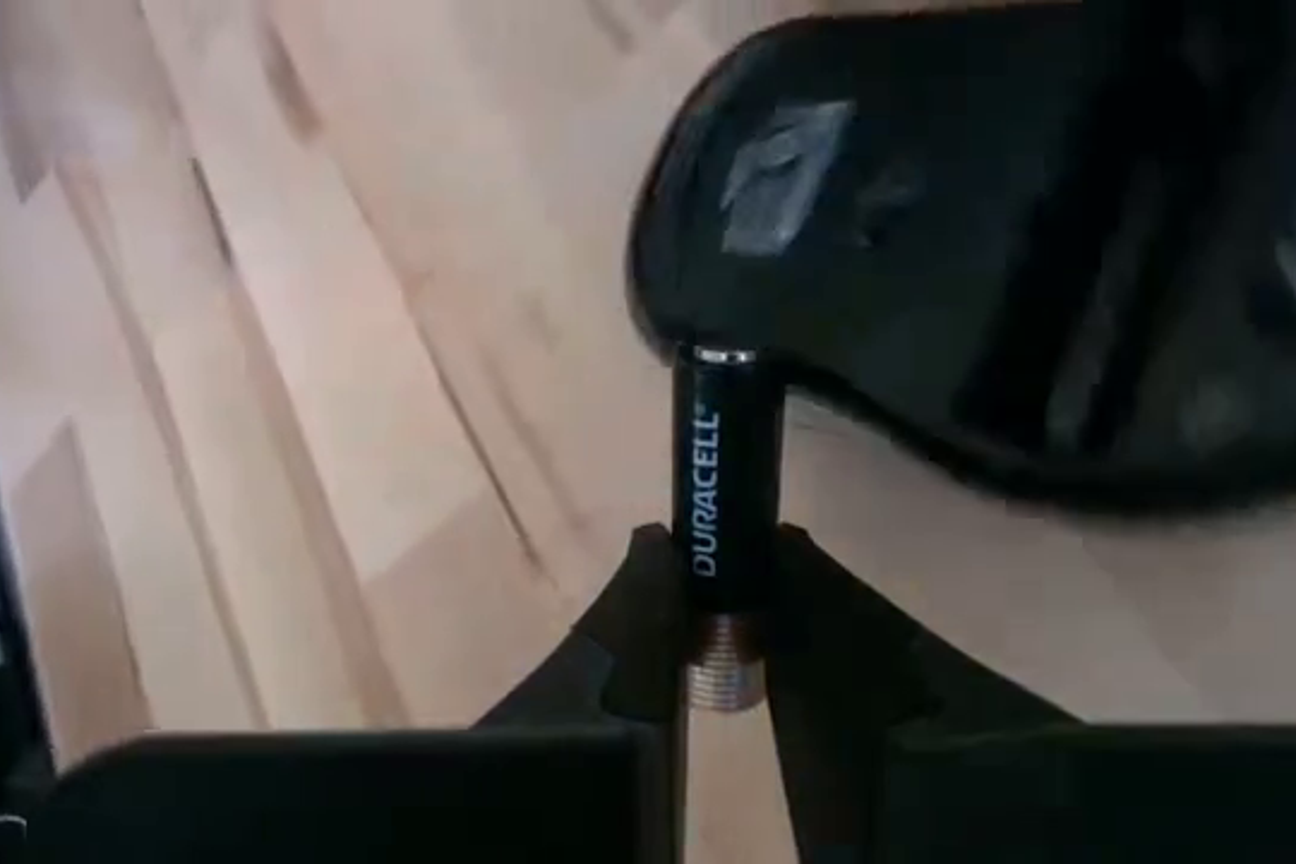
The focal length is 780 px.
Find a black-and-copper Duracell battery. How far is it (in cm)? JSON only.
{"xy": [726, 457], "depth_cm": 8.3}
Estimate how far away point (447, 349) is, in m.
0.174
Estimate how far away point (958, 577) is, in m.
0.120
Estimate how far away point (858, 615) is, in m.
0.077
